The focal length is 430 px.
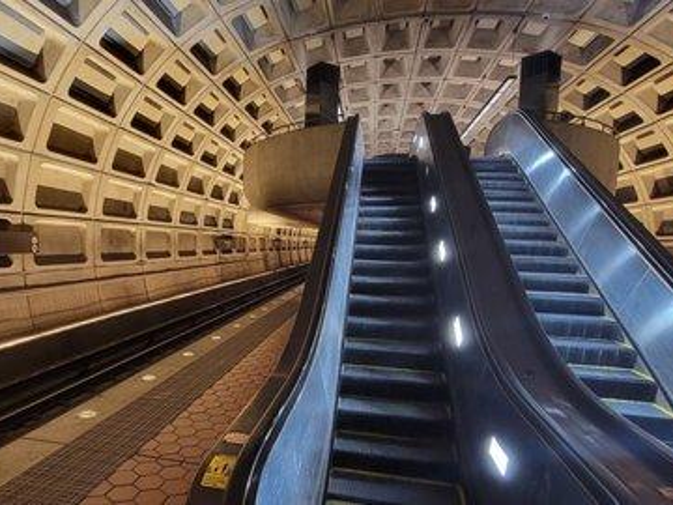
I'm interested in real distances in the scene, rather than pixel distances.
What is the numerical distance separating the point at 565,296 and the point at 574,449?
336cm

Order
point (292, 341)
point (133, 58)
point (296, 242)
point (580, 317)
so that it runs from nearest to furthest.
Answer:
1. point (292, 341)
2. point (580, 317)
3. point (133, 58)
4. point (296, 242)

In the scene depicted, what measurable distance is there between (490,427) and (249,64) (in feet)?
29.5

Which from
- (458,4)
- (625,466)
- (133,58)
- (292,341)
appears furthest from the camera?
(458,4)

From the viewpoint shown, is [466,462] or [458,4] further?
[458,4]

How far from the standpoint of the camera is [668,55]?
9091 mm

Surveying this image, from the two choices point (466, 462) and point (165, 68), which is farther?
point (165, 68)

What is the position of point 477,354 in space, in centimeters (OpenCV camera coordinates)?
(93, 70, 311)

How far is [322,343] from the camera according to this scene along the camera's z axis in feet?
10.4

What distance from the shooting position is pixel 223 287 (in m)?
11.0

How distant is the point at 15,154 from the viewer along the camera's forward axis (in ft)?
16.8

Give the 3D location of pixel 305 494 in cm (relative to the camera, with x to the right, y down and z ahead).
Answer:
(-20, 139, 245)

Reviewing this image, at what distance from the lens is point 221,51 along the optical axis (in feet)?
28.6

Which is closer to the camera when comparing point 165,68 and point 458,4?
point 165,68

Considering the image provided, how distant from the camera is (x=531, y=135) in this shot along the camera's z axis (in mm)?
7957

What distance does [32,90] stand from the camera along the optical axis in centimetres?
515

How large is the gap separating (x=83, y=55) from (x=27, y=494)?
18.2 ft

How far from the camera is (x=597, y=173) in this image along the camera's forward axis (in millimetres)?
10430

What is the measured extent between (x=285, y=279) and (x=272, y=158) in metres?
8.51

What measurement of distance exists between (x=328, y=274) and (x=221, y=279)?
30.0ft

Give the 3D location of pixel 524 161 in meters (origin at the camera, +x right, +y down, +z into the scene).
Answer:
(3.27, -1.63, 8.25)

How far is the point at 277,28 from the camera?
8919 mm

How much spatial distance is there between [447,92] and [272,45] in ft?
21.4
